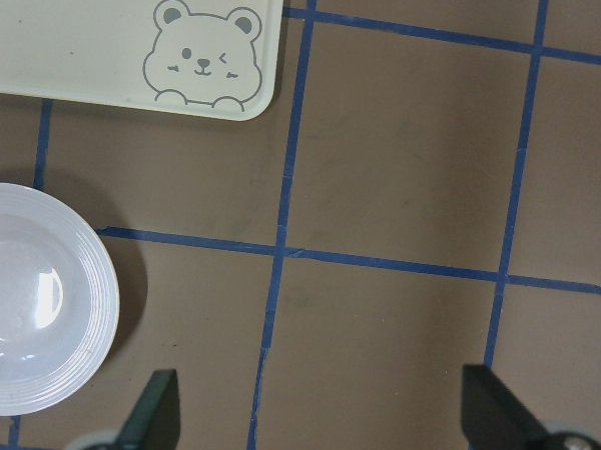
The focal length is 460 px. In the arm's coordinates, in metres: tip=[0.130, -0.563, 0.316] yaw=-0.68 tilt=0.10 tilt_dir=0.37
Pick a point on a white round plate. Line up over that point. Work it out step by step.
White round plate: at (38, 284)
Spot straight below the gripper: (281, 263)
Gap right in the picture ≈ -0.244 m
Gap up in the picture ≈ -0.015 m
Picture right, in the arm's axes = (cos(yaw), sin(yaw)) = (cos(-0.68), sin(-0.68)) = (0.778, -0.629)
Picture up, in the arm's axes = (-sin(yaw), cos(yaw)) = (0.629, 0.778)
Move = gap right × picture right + gap up × picture up = -0.244 × (0.778, -0.629) + (-0.015) × (0.629, 0.778) = (-0.199, 0.142) m
New position = tip + move = (0.130, -0.563) + (-0.199, 0.142) = (-0.069, -0.421) m
Length of the move = √((-0.199)² + 0.142²) = 0.244 m
Lined up already (within 0.02 m)? 0.244 ≥ 0.02, so no
